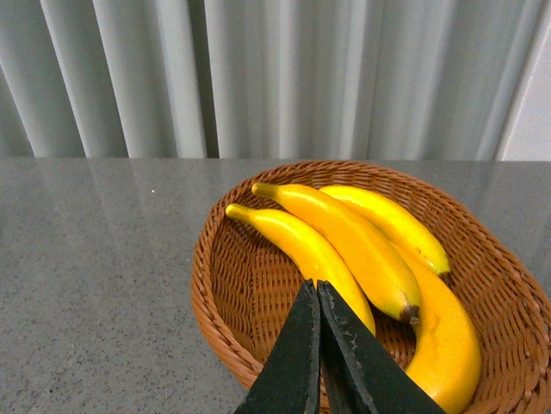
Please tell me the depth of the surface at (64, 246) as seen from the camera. Roughly 39.9 cm
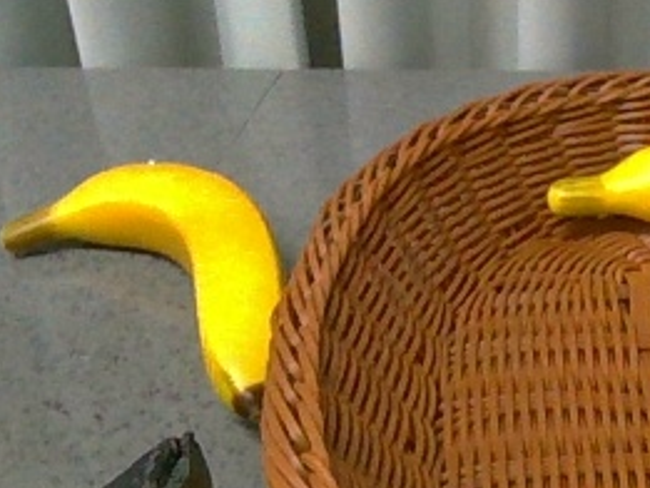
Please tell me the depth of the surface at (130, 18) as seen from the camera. Roughly 67.7 cm
